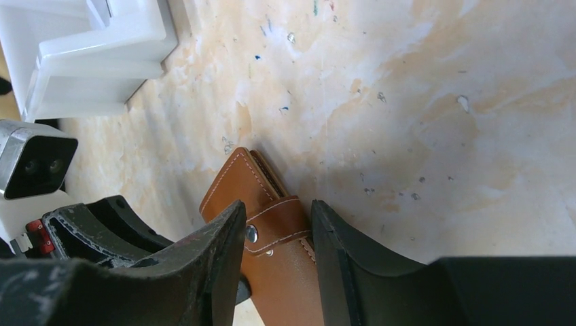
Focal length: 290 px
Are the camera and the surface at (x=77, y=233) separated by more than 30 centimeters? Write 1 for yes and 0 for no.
0
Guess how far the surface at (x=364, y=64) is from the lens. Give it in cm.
12.3 centimeters
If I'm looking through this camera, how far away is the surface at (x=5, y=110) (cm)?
41.4 centimeters
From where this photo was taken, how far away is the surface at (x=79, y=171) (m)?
0.477 meters
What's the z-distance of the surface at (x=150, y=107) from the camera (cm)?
26.2 centimeters
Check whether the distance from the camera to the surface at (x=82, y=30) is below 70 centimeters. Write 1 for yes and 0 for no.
1
